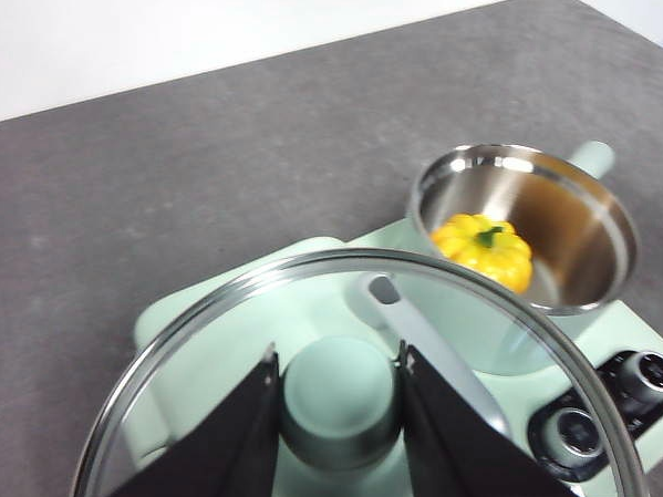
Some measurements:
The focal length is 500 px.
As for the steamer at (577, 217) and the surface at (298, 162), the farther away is the surface at (298, 162).
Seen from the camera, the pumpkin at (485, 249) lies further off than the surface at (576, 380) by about 20.8 centimetres.
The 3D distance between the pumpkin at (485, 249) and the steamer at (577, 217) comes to 8.7 centimetres.
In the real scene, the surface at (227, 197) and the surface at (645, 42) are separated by 76.7 centimetres, point to point.
